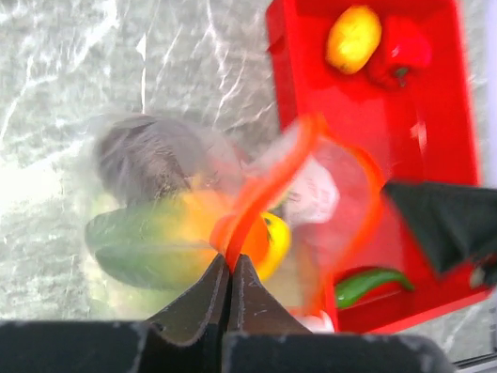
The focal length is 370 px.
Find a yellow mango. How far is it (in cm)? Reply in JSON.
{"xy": [353, 38], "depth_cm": 45.4}
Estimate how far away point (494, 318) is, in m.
0.691
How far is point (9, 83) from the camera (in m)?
0.348
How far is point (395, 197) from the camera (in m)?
0.264
